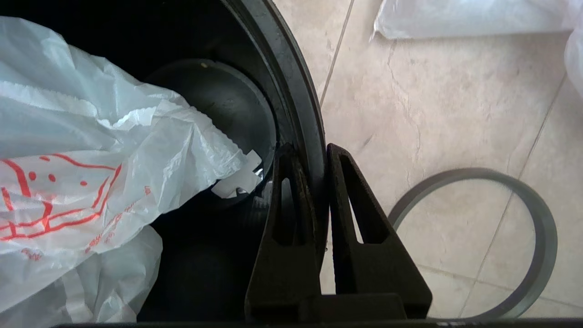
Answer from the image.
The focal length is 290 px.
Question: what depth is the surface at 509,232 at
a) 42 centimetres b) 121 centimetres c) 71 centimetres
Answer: a

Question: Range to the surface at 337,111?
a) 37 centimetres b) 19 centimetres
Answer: a

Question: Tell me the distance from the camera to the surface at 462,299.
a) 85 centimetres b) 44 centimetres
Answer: b

